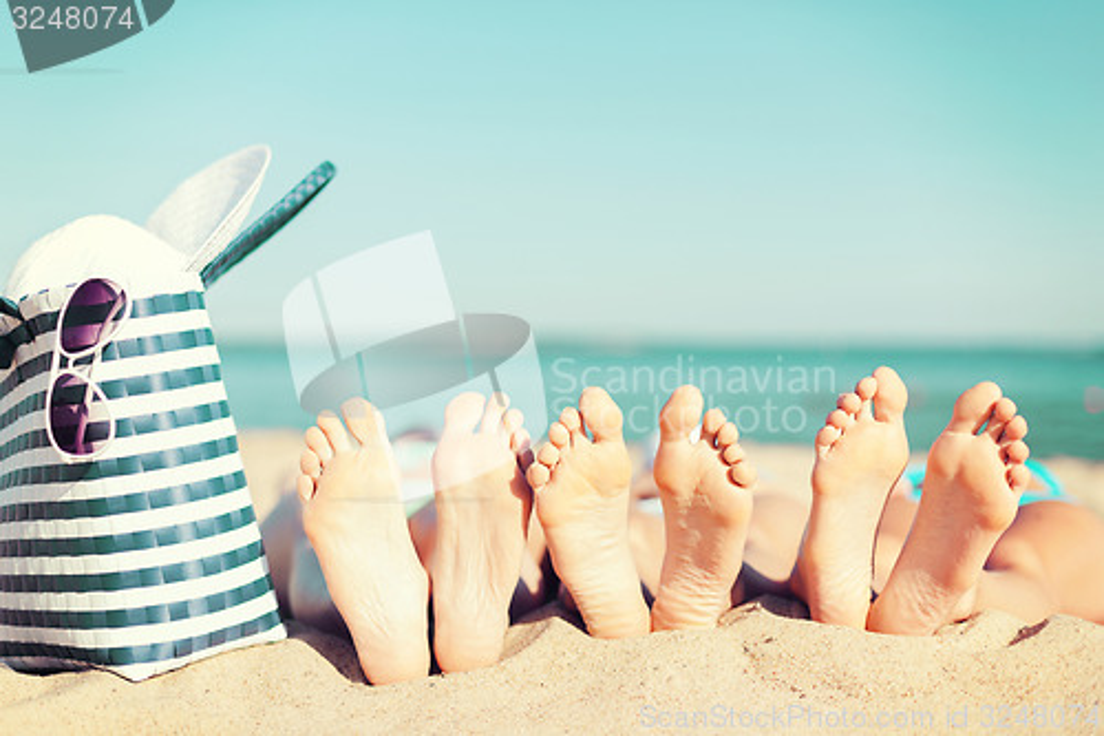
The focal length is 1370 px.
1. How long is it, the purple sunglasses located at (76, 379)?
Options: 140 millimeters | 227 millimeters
140 millimeters
